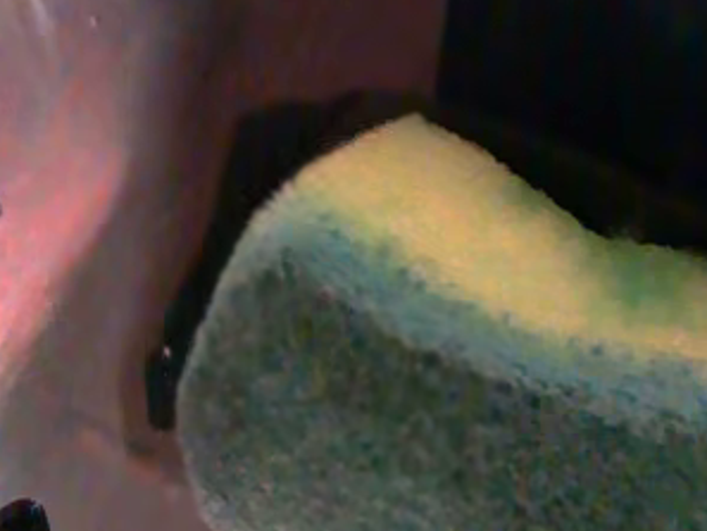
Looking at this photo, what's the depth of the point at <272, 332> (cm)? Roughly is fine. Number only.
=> 7
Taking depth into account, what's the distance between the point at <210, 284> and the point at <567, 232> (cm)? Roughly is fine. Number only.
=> 4
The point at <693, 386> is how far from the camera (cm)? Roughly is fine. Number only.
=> 6
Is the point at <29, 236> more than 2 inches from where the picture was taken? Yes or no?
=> Yes.
